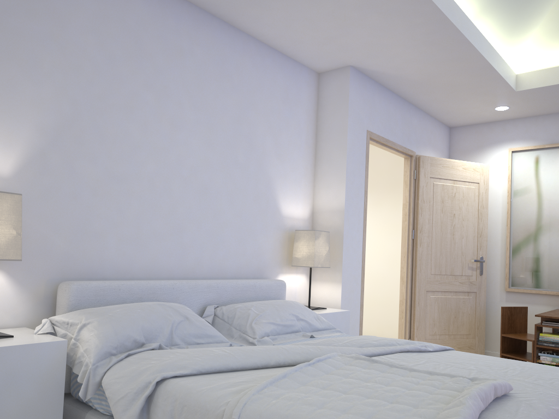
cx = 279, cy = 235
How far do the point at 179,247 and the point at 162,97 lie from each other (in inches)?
34.6

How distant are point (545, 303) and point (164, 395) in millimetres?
4204

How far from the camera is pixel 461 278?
480 cm

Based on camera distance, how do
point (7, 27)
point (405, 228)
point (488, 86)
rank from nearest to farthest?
point (7, 27), point (488, 86), point (405, 228)

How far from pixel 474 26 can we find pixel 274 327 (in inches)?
98.3

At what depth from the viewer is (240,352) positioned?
2.00 m

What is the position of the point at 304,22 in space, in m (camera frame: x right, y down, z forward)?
(0.16, -1.38, 3.14)

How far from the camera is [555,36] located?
392 centimetres

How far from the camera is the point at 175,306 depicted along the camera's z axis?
2.38 meters

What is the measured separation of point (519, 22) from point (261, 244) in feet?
8.70

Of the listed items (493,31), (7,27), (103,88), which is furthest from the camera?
(493,31)

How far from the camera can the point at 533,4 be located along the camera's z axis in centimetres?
361

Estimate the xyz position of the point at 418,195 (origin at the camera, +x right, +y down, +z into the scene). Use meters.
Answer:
(1.34, -0.39, 4.67)

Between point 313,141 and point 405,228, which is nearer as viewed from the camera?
point 313,141

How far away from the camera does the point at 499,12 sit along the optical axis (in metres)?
3.55

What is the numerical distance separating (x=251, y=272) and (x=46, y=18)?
75.3 inches

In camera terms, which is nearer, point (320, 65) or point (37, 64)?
point (37, 64)

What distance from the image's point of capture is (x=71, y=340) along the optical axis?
79.9 inches

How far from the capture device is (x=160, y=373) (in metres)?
1.79

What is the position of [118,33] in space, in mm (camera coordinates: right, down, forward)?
(-857, -1080, 2578)

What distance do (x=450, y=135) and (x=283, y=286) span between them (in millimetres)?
3119

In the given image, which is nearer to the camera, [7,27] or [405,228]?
[7,27]

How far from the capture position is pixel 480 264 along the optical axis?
487 cm
